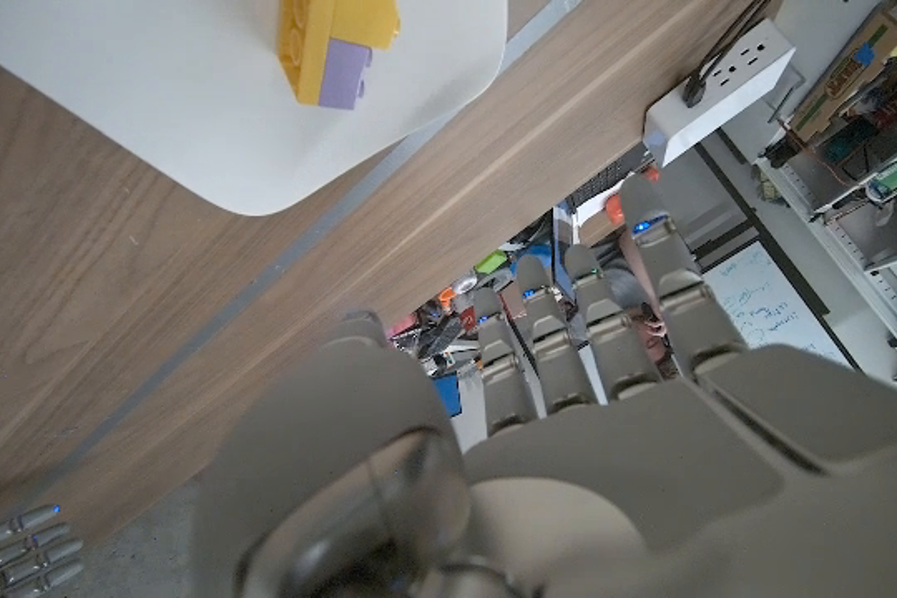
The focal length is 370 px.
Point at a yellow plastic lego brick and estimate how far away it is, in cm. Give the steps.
Pixel: (366, 25)
Endpoints: (333, 24), (399, 24)
Apparent span = 399 − 333 = 66 px
Actual span ≈ 2.9 cm
Depth = focal length × actual span / apparent span = 370 × 2.9 / 66 = 16.3 cm
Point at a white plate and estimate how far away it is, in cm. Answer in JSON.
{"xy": [163, 68], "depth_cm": 16.2}
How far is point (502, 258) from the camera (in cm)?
79.7
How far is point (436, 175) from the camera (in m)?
0.34
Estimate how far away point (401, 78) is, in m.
0.22
